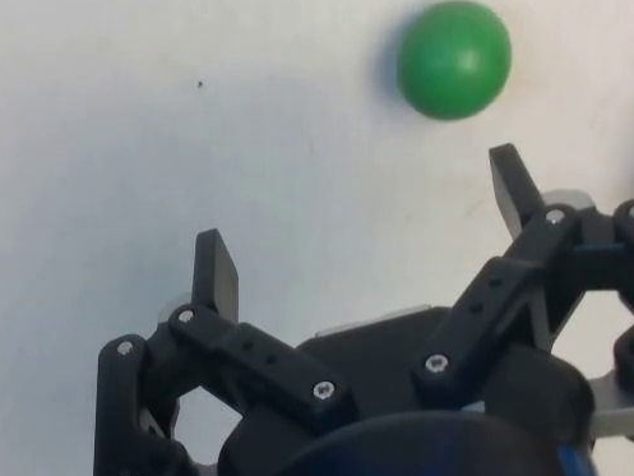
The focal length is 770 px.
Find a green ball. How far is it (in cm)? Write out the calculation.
Position in the image: (456, 59)
Opposite edges: (397, 59), (510, 59)
Size in the image = 510 - 397 = 113 px
Real size ~ 4.1 cm
Distance = focal length * real size / size in the image = 770 * 4.1 / 113 = 27.9 cm
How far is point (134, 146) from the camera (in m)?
0.36
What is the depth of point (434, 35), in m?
0.29
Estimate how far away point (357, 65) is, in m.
0.33
